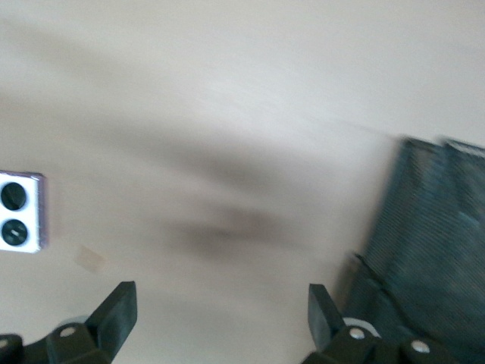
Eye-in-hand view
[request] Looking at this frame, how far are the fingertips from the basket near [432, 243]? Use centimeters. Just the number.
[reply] 15.6
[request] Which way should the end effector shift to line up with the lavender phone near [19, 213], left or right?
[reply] left
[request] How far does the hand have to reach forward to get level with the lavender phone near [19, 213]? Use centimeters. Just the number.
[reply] 15.2
